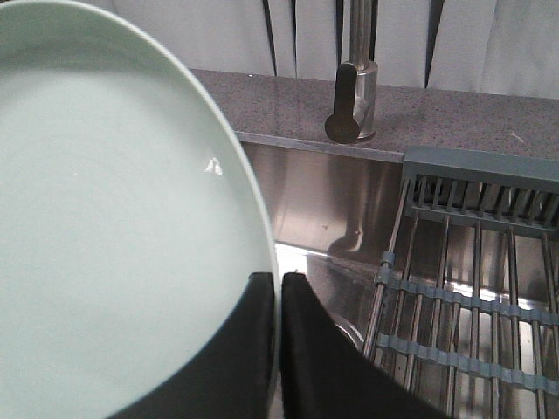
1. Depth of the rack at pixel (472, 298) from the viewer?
43.2cm.
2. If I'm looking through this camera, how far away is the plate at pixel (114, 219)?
Around 15.9cm.
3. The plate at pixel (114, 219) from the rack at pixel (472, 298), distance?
I'd say 38.1cm.
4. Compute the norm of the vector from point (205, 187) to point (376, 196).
approx 45.8cm
